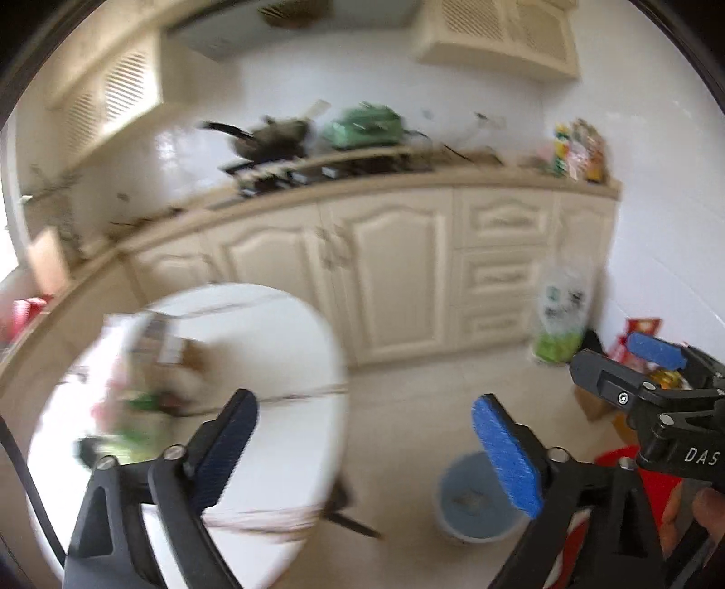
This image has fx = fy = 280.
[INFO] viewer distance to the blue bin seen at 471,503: 65.7 centimetres
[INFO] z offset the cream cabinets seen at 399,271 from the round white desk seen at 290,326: 57.6 centimetres
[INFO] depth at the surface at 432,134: 112.3 centimetres
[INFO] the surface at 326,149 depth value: 91.5 centimetres
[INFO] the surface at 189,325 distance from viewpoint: 39.5 centimetres
